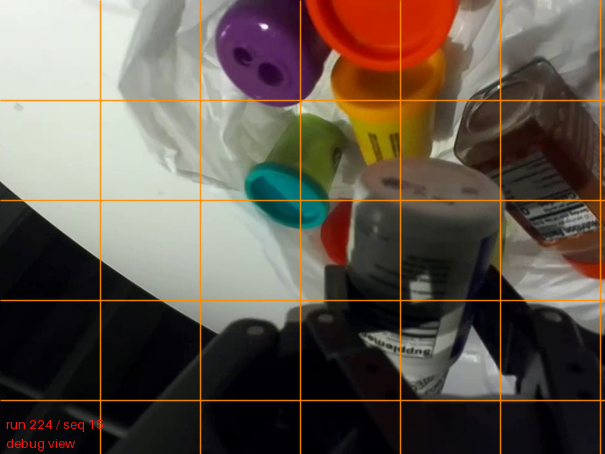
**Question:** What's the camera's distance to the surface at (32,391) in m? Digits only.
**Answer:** 1.562

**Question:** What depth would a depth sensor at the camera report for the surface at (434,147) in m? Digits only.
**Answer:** 0.257

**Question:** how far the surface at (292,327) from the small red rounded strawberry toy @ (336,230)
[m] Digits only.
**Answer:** 0.185

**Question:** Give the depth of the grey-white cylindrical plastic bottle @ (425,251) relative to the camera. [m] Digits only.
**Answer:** 0.128

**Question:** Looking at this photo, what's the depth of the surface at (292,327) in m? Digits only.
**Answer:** 0.129

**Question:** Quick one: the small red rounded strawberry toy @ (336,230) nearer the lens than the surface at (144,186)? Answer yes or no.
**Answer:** yes

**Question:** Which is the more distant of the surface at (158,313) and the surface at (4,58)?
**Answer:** surface at (158,313)

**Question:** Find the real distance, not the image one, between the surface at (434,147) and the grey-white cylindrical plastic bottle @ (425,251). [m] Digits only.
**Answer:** 0.144

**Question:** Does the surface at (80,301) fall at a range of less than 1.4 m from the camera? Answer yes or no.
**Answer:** no

